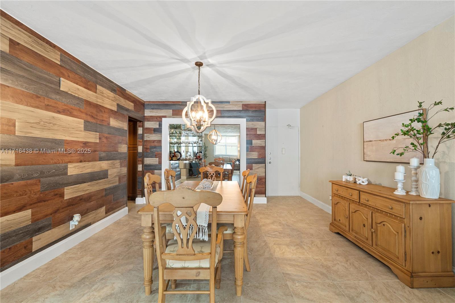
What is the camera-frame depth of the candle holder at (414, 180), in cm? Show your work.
Edge pixels: (414, 166), (413, 195)
Actual size across the line of sight ≈ 31.3 cm
Size in the image = √((414 − 413)² + (195 − 166)²) = 29 px
Focal length ≈ 190 px
Distance = focal length × actual size / size in the image = 190 × 31.3 / 29 = 205.1 cm
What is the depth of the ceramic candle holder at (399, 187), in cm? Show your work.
Edge pixels: (399, 180), (399, 194)
Actual size across the line of sight ≈ 16.3 cm
Size in the image = 194 − 180 = 14 px
Distance = focal length × actual size / size in the image = 190 × 16.3 / 14 = 221.2 cm
